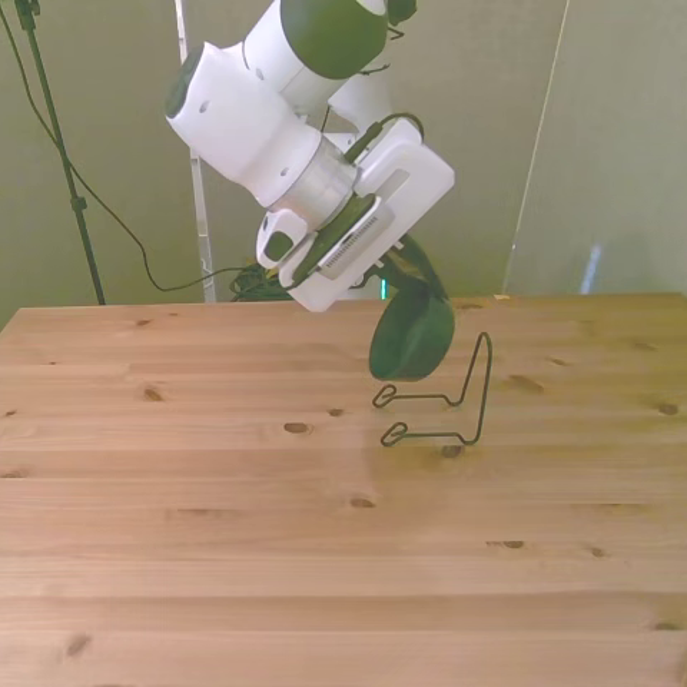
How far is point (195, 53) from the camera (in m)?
0.469
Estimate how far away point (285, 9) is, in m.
0.472
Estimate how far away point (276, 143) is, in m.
0.487
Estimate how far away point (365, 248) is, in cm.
56.5
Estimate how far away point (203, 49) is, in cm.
46.6
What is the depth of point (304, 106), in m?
0.535
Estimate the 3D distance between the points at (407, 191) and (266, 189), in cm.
13.3
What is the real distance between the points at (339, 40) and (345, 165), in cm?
10.1
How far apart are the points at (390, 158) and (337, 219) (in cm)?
7.2
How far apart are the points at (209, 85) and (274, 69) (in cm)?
7.5
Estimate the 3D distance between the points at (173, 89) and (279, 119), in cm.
9.3
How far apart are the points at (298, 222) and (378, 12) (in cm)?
18.3
